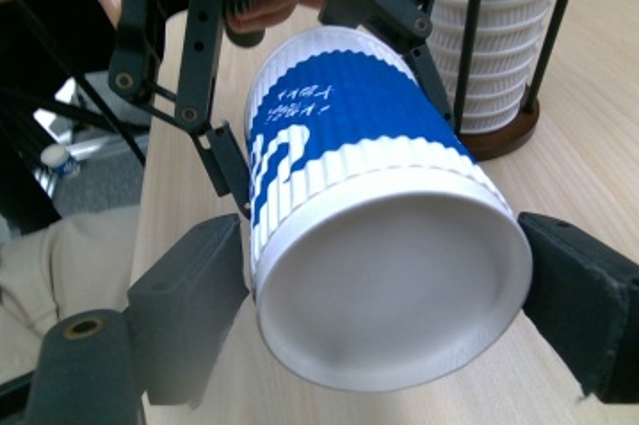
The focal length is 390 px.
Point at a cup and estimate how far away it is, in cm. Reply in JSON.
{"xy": [388, 253], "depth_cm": 8.1}
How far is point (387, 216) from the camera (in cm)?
7.3
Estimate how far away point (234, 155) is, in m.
0.132
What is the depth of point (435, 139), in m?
0.083
